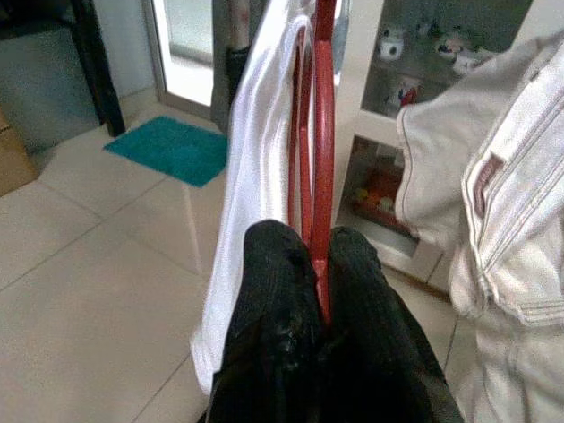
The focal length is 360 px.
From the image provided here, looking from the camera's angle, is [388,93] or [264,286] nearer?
[264,286]

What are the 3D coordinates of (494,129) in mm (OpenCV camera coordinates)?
(179, -69, 307)

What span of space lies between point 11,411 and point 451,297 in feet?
2.963

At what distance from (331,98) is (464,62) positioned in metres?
0.847

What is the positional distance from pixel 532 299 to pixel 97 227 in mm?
1180

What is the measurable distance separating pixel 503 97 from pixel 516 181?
0.127m

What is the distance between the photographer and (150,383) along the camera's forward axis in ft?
2.724

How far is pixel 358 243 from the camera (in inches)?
3.45

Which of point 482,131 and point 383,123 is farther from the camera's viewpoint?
point 383,123

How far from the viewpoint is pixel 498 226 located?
0.290m

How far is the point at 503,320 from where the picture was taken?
0.982 ft

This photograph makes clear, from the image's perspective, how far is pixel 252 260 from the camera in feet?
0.251

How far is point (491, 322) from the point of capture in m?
0.310

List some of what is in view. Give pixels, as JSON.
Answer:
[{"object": "red hanger", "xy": [321, 130]}, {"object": "white garment", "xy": [250, 175]}]

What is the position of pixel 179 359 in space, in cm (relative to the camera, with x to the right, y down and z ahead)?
(-24.5, 35.3, 87.2)

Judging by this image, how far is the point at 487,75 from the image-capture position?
0.389 metres

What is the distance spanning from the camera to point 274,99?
0.157 meters

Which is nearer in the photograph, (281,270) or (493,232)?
(281,270)
